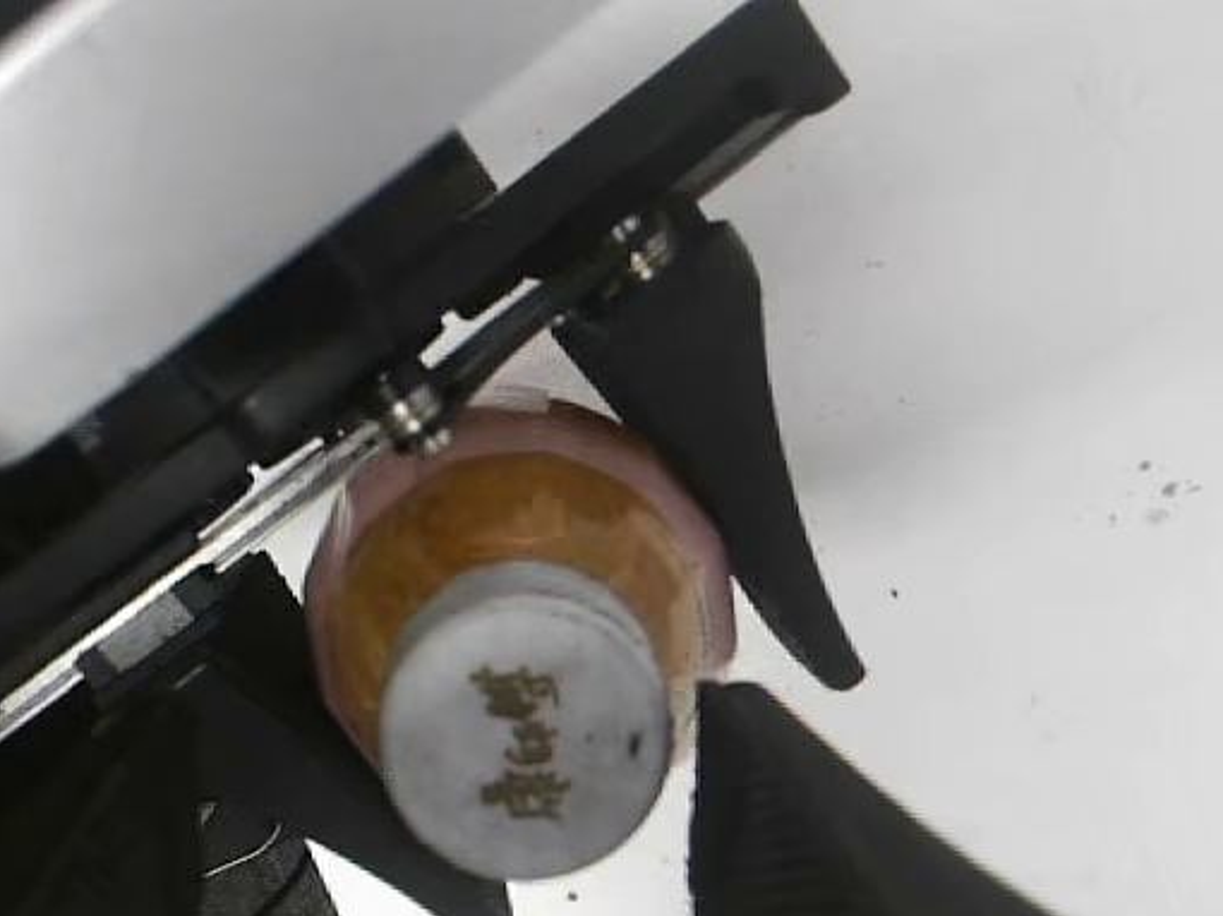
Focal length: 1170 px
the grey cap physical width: 2.8 cm
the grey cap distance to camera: 11.5 cm
